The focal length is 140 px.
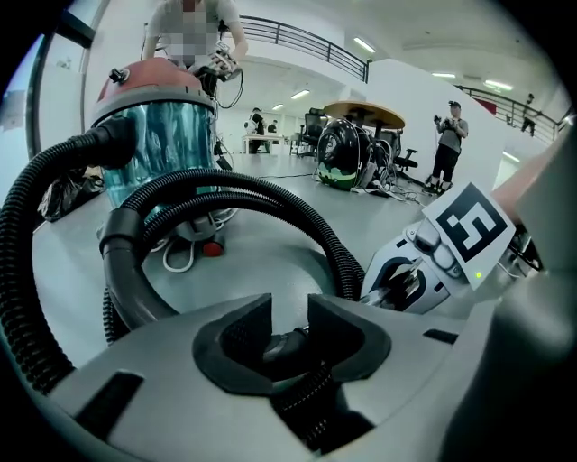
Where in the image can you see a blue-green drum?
(161, 134)

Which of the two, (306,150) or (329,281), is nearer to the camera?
(329,281)

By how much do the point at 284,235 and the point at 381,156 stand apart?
0.966 metres

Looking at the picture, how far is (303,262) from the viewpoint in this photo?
11.76 inches

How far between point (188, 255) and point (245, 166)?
1.321 m

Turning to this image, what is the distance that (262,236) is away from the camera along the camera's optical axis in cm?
36.4

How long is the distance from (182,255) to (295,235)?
0.961 feet

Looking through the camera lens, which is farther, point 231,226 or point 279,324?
point 231,226

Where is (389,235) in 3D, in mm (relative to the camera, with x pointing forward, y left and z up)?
(431, -369, -24)

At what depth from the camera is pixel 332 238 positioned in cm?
25.1

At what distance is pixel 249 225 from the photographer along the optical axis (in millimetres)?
407

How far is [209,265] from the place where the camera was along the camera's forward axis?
26.1cm

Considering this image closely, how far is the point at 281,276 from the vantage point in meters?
0.262

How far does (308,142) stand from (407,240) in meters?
2.936

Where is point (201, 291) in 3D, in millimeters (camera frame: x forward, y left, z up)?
(209, 158, -115)

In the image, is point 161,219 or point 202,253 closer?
point 161,219

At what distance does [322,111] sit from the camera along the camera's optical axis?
8.181 feet

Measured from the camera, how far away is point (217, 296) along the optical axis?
208mm
